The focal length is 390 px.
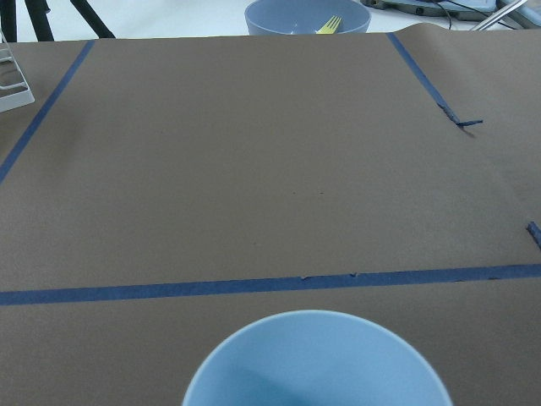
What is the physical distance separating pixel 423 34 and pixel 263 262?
428 mm

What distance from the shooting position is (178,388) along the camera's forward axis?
0.654ft

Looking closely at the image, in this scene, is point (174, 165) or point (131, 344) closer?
point (131, 344)

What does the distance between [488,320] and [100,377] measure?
0.22m

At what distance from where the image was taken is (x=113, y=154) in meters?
0.34

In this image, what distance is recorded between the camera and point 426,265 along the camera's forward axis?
0.835 feet

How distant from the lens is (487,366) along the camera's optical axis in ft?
0.68

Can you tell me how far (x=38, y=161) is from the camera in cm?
33.3

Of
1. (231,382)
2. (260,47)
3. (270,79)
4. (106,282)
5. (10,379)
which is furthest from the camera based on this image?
(260,47)

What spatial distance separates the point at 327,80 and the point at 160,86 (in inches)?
7.21

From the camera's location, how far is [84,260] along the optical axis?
257 mm

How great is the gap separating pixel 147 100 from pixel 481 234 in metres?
0.33

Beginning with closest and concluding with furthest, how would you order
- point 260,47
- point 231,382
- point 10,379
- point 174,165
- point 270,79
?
point 231,382, point 10,379, point 174,165, point 270,79, point 260,47

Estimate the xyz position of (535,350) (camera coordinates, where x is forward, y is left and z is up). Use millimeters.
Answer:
(213, -144, -79)

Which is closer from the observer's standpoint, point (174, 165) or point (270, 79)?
point (174, 165)

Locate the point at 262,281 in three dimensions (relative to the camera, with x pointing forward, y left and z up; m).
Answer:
(0.245, 0.005, -0.047)

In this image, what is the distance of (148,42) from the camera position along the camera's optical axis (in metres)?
0.51

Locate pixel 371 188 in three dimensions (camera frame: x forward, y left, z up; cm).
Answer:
(30.8, -7.9, 1.3)

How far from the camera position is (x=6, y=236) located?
0.894ft

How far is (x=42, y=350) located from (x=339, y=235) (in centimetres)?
19.1

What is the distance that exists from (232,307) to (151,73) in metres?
0.32

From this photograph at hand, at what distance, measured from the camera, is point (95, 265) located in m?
0.26

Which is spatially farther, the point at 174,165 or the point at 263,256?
the point at 174,165
